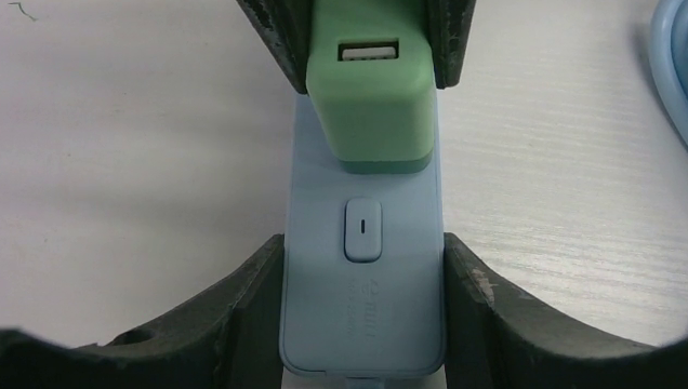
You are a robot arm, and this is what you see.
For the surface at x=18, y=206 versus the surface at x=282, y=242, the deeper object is the surface at x=18, y=206.
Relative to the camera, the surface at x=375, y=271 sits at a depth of 12.2 cm.
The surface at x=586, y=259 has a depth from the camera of 14.6 cm.
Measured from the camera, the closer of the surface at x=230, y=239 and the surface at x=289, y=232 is the surface at x=289, y=232.
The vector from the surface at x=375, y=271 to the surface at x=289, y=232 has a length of 2.6 cm.
